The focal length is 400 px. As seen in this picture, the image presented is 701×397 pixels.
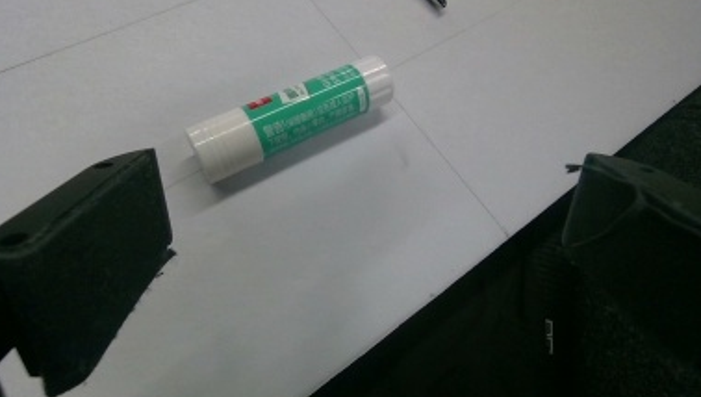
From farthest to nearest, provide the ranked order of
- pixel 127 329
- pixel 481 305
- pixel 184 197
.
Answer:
pixel 481 305 → pixel 184 197 → pixel 127 329

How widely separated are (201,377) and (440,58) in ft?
0.66

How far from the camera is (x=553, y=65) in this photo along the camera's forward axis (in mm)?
243

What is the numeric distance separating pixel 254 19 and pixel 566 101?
0.18 meters

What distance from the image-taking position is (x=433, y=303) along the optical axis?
18.2 cm

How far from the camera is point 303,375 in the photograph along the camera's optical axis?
15.7 cm

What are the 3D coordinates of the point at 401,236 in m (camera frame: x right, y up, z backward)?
(0.023, -0.018, -0.186)

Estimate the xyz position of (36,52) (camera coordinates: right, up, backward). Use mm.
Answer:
(-152, 71, -190)

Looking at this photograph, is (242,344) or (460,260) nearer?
(242,344)

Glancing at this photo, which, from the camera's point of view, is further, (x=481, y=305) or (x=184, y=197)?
(x=481, y=305)

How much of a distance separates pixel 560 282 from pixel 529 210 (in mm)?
74

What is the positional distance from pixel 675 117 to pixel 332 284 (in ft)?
0.77

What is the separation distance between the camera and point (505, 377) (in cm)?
23.4

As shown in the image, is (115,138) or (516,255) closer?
(115,138)

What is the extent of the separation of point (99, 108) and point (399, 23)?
166mm

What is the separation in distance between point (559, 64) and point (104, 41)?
0.830ft

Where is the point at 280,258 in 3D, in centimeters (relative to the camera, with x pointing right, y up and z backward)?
(-3.0, -2.6, -17.3)

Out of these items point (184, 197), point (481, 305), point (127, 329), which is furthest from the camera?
point (481, 305)

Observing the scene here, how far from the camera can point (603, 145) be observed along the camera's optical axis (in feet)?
0.74

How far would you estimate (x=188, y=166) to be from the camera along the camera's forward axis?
182mm

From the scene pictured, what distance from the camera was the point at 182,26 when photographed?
0.21 metres

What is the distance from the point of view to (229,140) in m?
0.17

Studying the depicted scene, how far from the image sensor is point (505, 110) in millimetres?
224
